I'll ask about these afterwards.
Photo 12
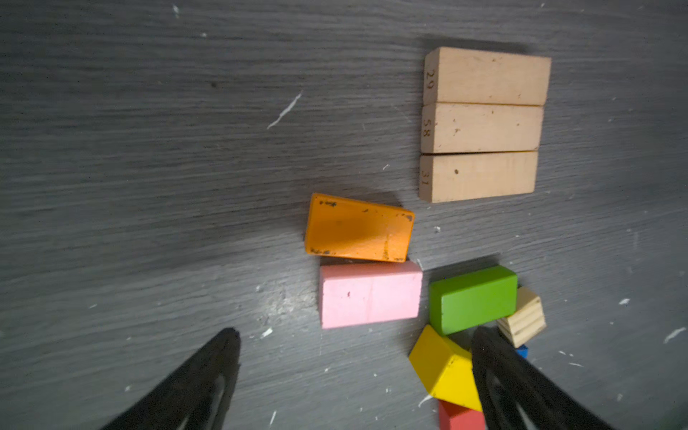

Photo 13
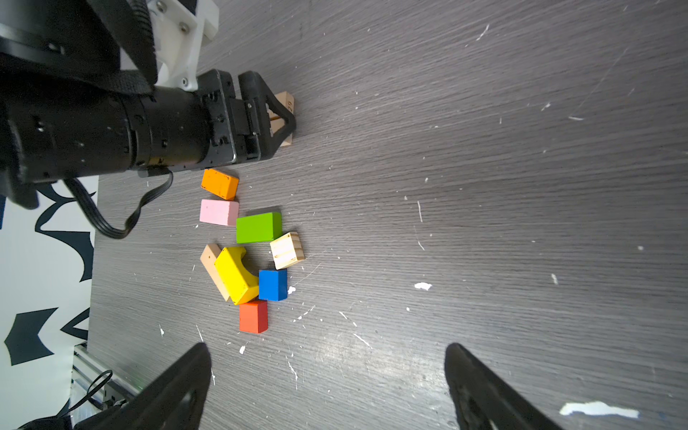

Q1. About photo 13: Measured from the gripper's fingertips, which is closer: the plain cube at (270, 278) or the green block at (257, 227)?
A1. the plain cube

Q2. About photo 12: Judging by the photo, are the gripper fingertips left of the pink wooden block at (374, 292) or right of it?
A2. left

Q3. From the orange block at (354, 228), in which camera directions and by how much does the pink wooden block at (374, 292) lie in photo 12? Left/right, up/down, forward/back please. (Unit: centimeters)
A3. right by 1.1 centimetres, down by 3.4 centimetres, forward by 1.0 centimetres

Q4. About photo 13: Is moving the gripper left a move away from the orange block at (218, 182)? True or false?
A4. false

